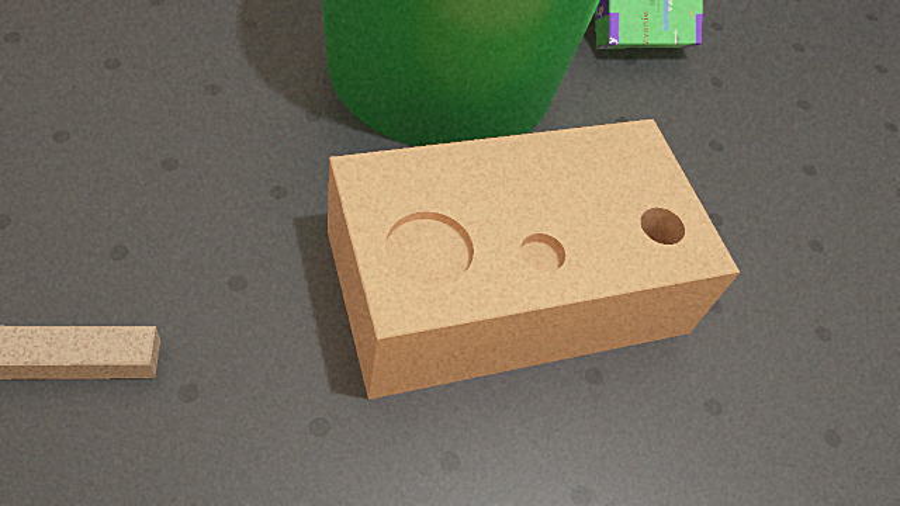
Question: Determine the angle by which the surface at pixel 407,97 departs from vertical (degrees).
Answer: About 5°.

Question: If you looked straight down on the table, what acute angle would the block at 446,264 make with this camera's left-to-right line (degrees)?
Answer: About 16°.

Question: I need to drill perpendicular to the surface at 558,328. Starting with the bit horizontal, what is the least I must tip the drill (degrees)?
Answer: About 0°.

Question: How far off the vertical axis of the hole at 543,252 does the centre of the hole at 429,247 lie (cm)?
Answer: About 4 centimeters.

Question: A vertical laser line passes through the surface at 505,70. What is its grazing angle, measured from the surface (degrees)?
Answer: About 4°.

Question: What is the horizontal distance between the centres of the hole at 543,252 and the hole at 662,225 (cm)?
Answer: About 5 centimeters.

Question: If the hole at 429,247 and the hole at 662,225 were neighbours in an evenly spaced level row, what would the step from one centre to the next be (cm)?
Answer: About 8 centimeters.

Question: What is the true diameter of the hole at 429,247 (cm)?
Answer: About 3 centimeters.

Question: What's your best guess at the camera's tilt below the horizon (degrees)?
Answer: About 55°.

